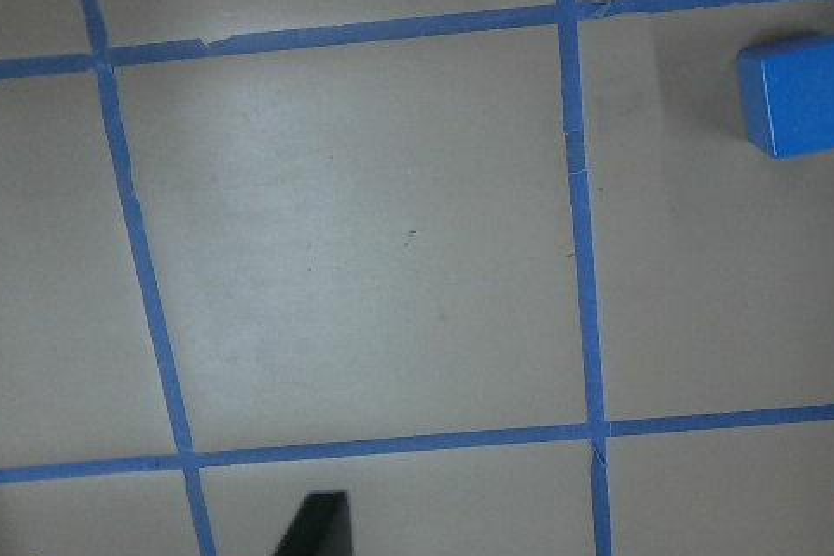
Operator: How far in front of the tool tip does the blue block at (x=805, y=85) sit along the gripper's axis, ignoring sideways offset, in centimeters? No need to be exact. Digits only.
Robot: 22
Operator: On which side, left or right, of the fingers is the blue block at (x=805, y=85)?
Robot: right
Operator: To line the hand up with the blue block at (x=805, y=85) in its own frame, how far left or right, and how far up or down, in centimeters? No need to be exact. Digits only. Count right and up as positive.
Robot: (11, 9)
